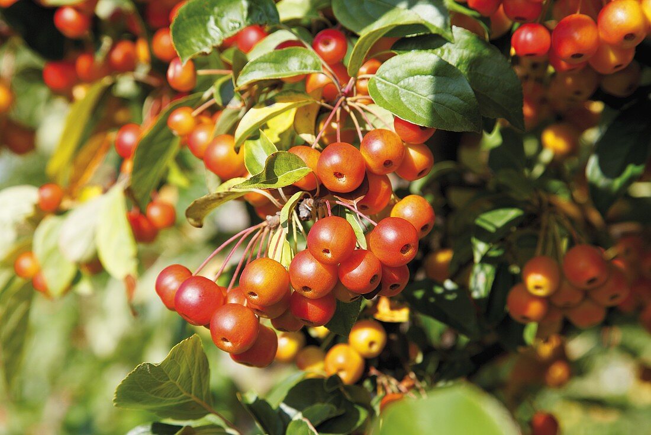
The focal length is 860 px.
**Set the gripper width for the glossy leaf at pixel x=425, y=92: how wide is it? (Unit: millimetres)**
17 millimetres

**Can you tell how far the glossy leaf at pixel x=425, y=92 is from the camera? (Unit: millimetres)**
207 millimetres

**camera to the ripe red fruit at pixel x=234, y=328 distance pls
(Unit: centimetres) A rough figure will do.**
20 centimetres

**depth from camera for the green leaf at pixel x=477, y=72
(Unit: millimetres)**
219 millimetres

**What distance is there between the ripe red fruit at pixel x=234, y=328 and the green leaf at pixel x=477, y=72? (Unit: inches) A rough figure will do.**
3 inches

